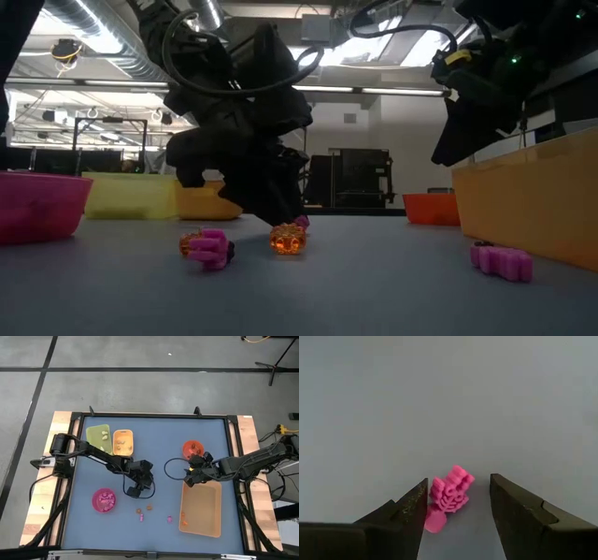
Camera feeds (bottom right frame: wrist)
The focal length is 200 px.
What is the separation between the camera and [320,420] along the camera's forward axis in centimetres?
12.1

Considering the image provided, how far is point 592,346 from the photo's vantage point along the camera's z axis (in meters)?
0.130

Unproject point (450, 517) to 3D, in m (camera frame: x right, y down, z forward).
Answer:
(0.001, 0.035, 0.103)

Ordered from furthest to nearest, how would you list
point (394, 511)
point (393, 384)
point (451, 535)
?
point (393, 384) > point (451, 535) > point (394, 511)

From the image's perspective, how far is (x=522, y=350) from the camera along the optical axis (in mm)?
130

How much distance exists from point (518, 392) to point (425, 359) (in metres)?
0.063

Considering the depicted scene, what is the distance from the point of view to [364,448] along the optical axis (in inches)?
4.52

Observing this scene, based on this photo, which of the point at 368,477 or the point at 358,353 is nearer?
the point at 368,477

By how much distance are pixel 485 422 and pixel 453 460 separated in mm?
29

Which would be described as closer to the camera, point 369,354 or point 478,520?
point 478,520

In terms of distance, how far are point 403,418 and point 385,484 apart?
0.040 metres

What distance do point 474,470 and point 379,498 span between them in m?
0.053

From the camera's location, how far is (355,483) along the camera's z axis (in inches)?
4.29

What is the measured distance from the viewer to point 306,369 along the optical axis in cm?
13.2

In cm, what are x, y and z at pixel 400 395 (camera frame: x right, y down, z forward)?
(-3.0, -3.2, 12.4)

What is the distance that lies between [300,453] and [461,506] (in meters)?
0.100

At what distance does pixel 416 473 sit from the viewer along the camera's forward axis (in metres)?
0.110

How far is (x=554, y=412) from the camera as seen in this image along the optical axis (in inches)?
4.64

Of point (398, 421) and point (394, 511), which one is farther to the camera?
point (398, 421)

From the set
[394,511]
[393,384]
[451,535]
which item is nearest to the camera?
[394,511]

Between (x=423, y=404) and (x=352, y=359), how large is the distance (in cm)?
6.2

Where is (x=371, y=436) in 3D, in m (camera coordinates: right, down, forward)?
(-0.046, -0.007, 0.117)

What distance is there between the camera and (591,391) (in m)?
0.121
